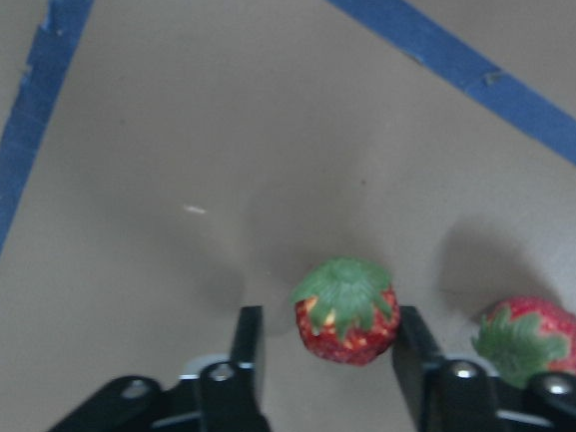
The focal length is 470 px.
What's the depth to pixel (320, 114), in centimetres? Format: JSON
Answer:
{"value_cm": 12.6}
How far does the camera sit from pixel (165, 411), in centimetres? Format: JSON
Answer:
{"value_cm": 10.5}
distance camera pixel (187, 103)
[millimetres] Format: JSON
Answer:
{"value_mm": 124}
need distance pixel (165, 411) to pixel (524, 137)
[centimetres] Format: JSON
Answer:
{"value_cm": 11.6}
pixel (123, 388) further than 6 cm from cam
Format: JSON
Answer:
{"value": true}
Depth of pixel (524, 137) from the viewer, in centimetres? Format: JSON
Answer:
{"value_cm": 12.8}
